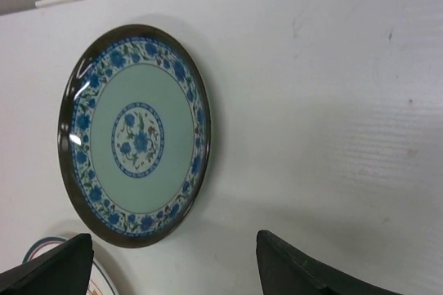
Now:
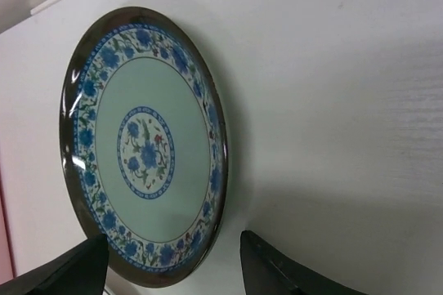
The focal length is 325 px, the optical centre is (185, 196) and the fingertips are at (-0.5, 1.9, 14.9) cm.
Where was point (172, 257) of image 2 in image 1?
[152, 225]
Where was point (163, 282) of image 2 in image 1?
[141, 243]
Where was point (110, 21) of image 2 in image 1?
[126, 32]
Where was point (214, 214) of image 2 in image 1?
[193, 190]
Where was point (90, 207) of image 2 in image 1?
[78, 182]
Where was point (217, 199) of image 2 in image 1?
[197, 179]
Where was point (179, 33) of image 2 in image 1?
[183, 52]
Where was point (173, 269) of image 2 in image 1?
[152, 233]
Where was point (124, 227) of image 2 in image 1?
[109, 201]
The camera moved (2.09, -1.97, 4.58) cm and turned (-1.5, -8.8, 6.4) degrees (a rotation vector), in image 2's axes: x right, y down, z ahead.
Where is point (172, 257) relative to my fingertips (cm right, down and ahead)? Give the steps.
Same point in image 1: (152, 225)
Lens distortion: small
Corrected for the turn = (152, 225) rotated by (1.5, 8.8, -6.4) degrees = (205, 217)
Shift in y = 217 - 257 = -40 px
Pixels from centre = 217 - 196 = 21 px
Depth = (focal length * move down - pixels from centre * move ahead) / shift = (325 * (-1.97) - 21 * 4.58) / (-40) = (-640.25 - 96.18) / (-40) = -736.43 / (-40) = 18.4 cm
Right of the camera = (x - centre x) * depth / focal length = (172 - 185) * 18.4 / 325 = -0.7 cm
Down from the camera = (y - centre y) * depth / focal length = (257 - 196) * 18.4 / 325 = 3.5 cm
From the fingertips = (right, down, depth) - fingertips = (-0.7, 3.5, 18.4) - (-0.5, 1.9, 14.9) = (-0.2, 1.6, 3.5) cm
Between the fingers? no
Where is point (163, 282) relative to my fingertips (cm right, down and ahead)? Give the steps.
Same point in image 1: (141, 243)
Lens distortion: small
Corrected for the turn = (141, 243) rotated by (1.5, 8.8, -6.4) degrees = (196, 236)
Shift in y = 236 - 282 = -46 px
Pixels from centre = 236 - 196 = 40 px
Depth = (focal length * move down - pixels from centre * move ahead) / shift = (325 * (-1.97) - 40 * 4.58) / (-46) = (-640.25 - 183.2) / (-46) = -823.45 / (-46) = 17.9 cm
Right of the camera = (x - centre x) * depth / focal length = (163 - 185) * 17.9 / 325 = -1.2 cm
Down from the camera = (y - centre y) * depth / focal length = (282 - 196) * 17.9 / 325 = 4.7 cm
From the fingertips = (right, down, depth) - fingertips = (-1.2, 4.7, 17.9) - (-0.5, 1.9, 14.9) = (-0.7, 2.8, 3.0) cm
Between the fingers? no
